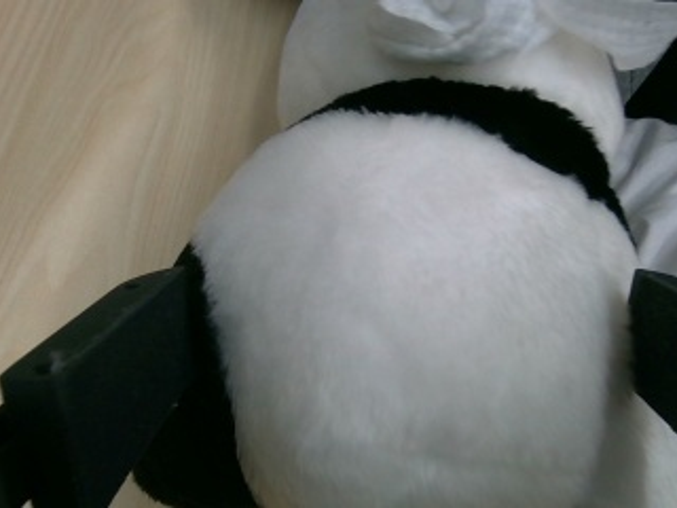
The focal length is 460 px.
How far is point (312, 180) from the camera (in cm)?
11.1
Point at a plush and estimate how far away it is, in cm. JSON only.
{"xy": [411, 242], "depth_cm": 9.9}
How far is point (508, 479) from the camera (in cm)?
9.3
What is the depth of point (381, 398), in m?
0.093
